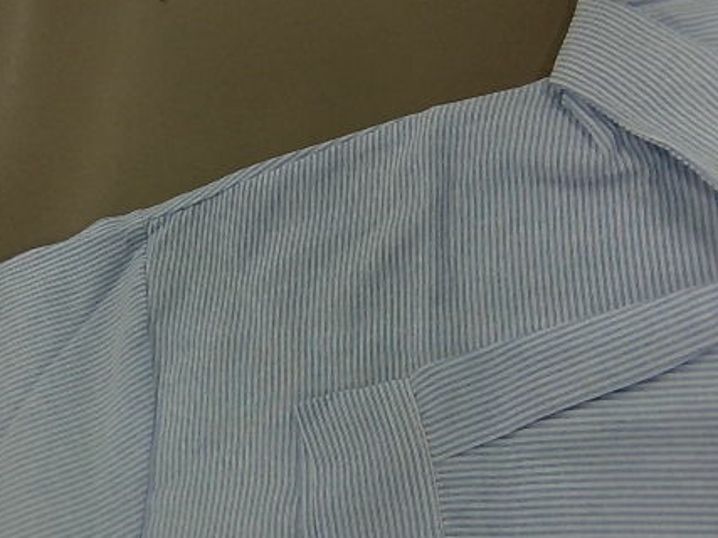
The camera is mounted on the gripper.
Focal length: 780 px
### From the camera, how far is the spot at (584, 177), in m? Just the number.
0.291

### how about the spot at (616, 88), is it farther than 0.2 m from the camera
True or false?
true

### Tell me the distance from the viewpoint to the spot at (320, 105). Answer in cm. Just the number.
32.8

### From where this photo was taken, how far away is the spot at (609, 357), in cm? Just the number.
26.7

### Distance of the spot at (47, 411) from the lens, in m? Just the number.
0.314

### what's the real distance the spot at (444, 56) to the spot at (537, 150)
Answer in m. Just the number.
0.059

